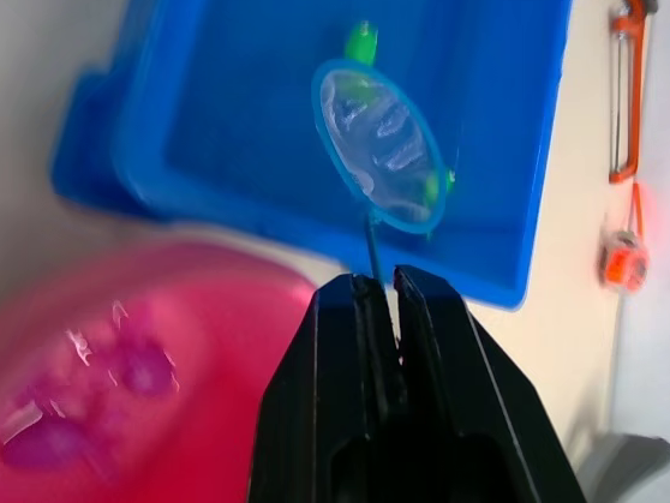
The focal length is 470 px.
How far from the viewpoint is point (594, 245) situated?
0.527 m

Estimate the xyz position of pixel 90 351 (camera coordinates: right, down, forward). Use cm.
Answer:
(-8.5, 3.5, 16.6)

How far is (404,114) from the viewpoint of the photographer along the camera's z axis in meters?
0.205

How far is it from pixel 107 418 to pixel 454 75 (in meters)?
0.249

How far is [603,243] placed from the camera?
537 mm

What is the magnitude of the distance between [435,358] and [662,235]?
62.7 centimetres

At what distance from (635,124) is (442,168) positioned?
18.86 inches

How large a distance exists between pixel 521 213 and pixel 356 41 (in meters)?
0.120

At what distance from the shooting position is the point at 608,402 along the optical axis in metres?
0.594

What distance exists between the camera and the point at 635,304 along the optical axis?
23.17 inches

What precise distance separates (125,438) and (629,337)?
24.45 inches

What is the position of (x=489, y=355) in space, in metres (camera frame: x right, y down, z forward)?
(0.021, 0.015, 0.065)

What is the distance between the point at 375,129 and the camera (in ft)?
0.661

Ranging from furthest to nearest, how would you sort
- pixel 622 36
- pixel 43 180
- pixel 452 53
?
pixel 622 36 → pixel 452 53 → pixel 43 180

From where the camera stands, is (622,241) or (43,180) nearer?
(43,180)

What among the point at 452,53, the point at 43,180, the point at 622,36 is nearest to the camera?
the point at 43,180

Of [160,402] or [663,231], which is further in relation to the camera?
[663,231]

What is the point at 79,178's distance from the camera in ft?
0.555

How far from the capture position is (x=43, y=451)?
162mm

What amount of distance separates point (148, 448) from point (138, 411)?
0.016 metres

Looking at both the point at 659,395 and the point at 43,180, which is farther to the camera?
the point at 659,395

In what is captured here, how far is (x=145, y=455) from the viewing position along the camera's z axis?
0.185 m

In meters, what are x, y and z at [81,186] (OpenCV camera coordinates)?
(-0.091, -0.023, 0.170)
